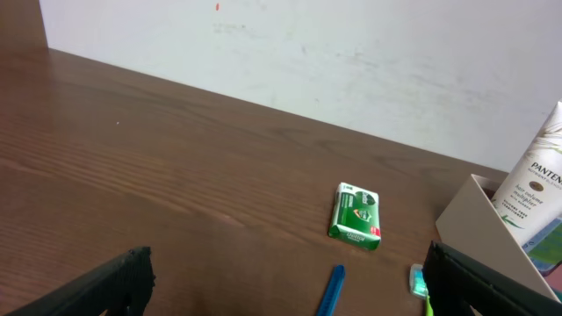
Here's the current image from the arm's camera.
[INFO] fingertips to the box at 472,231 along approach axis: 18.5 cm.
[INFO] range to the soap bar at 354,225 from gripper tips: 25.4 cm.
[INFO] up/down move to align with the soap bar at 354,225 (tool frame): Down: 14.3 cm.
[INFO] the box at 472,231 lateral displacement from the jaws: Right: 21.9 cm.
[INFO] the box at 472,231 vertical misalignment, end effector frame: Down: 14.6 cm.
